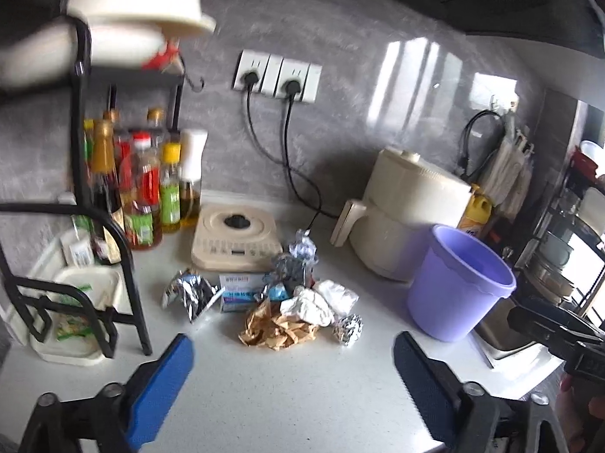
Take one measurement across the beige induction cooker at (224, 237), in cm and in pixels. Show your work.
Physical span ≈ 16.8 cm
Edges: (194, 236), (278, 240)
Apparent span = √((278 − 194)² + (240 − 236)²) = 84 px
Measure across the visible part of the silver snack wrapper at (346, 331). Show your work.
Physical span ≈ 4.7 cm
Edges: (337, 339), (361, 319)
Apparent span = √((361 − 337)² + (339 − 319)²) = 31 px
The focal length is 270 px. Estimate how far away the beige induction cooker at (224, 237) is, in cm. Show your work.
Depth = focal length × physical span ÷ apparent span = 270 × 16.8 ÷ 84 = 54.0 cm
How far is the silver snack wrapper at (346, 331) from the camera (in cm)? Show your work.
Depth = focal length × physical span ÷ apparent span = 270 × 4.7 ÷ 31 = 40.9 cm
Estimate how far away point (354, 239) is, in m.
0.614
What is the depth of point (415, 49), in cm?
44.1
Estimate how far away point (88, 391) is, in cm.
22.2
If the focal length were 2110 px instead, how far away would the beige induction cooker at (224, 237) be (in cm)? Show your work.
Depth = focal length × physical span ÷ apparent span = 2110 × 16.8 ÷ 84 = 422.0 cm
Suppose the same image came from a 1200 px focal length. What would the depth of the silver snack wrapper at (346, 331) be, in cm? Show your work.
Depth = focal length × physical span ÷ apparent span = 1200 × 4.7 ÷ 31 = 181.9 cm
